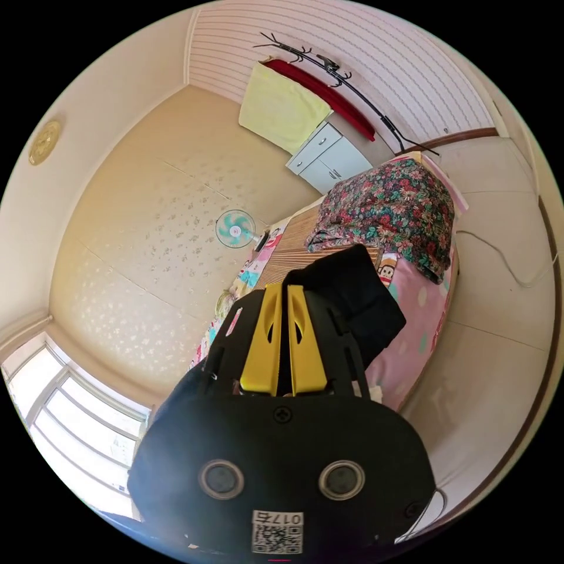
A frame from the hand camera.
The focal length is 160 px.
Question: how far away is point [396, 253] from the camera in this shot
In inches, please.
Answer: It's about 10.8 in away.

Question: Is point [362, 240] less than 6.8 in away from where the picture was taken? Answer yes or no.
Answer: No

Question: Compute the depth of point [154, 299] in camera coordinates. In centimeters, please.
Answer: It's about 140.6 cm away.

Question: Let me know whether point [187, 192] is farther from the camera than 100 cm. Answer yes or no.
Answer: Yes

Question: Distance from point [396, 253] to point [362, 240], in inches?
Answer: It comes to 3.2 in.

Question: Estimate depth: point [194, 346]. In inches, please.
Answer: Maybe 64.0 in.

